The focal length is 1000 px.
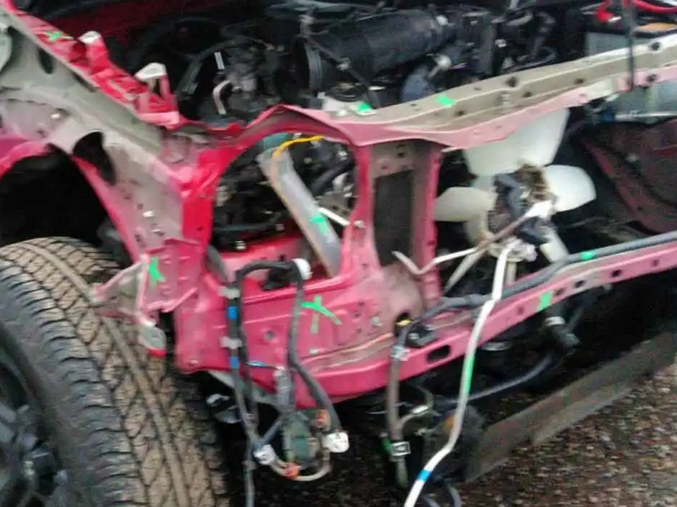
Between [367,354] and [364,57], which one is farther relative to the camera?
[364,57]

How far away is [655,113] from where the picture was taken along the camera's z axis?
2639 mm

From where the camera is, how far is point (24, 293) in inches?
77.4

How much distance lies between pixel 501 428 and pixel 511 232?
41 cm

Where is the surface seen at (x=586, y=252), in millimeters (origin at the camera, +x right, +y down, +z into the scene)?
(532, -7, 2279)

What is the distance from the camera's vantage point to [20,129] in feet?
7.10

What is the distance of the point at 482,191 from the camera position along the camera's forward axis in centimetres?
227

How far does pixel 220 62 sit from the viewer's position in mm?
2438

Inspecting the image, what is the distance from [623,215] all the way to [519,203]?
0.75 meters

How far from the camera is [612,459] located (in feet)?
9.79

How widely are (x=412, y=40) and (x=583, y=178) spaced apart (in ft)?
1.89

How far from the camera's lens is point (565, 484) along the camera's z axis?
2871mm

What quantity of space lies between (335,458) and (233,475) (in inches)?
22.1

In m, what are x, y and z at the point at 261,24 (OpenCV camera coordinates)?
(-0.20, -0.59, 2.54)

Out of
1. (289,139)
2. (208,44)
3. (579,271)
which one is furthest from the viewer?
(208,44)

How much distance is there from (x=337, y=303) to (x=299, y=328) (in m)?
0.09

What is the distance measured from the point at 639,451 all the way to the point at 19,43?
205cm

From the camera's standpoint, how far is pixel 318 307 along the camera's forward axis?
1.83 metres

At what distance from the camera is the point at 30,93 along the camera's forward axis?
210 centimetres

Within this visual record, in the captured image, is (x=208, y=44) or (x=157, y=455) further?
(x=208, y=44)

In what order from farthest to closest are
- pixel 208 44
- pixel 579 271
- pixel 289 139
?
1. pixel 208 44
2. pixel 579 271
3. pixel 289 139

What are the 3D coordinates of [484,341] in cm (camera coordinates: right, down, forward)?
(29, 18, 212)

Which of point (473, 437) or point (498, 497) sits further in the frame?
point (498, 497)
